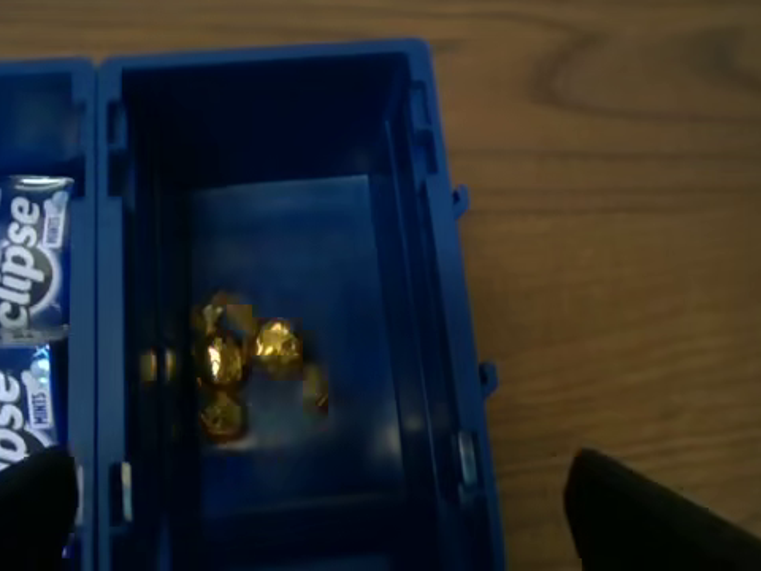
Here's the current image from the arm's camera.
Determine how far the end effector tips are from the blue packs located at (x=10, y=272). Answer in a sentence. -> The gap is 6 inches.
